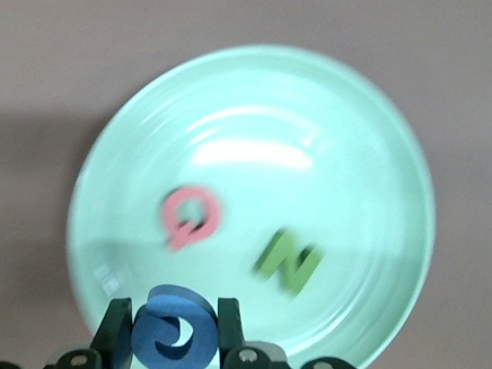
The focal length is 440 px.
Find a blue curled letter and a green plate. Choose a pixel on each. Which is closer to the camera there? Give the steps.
Blue curled letter: at (156, 331), depth ~ 15.0 cm
Green plate: at (301, 149), depth ~ 24.6 cm
Comparison: 15.0 < 24.6
Answer: blue curled letter
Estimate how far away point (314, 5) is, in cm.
25.0
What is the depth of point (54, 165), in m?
0.236
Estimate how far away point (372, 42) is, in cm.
25.6
